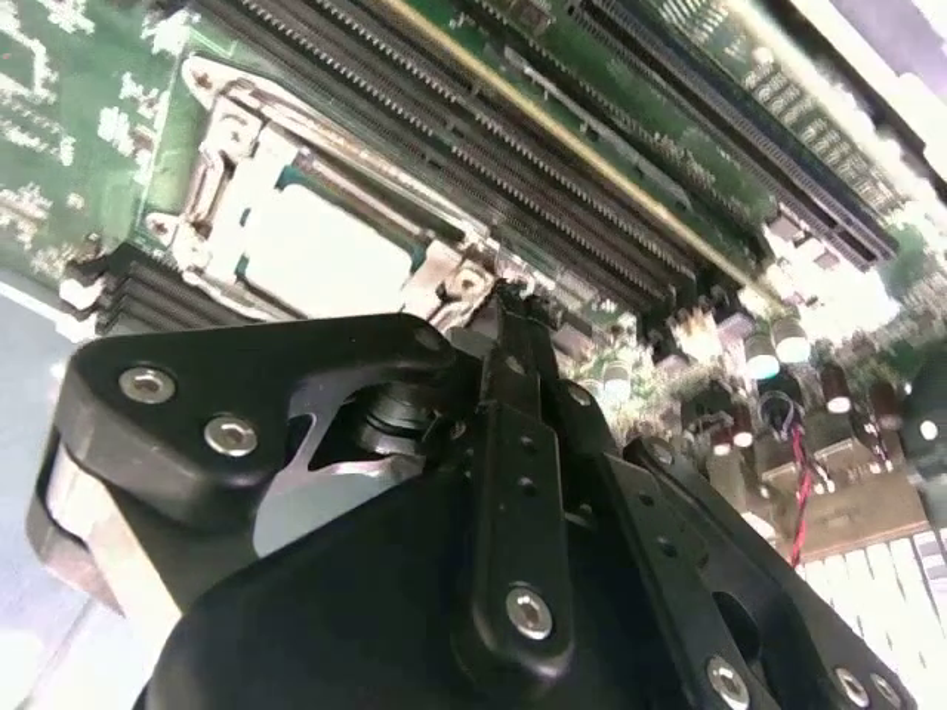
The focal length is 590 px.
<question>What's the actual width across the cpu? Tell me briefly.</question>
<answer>Probably around 4.6 cm.</answer>
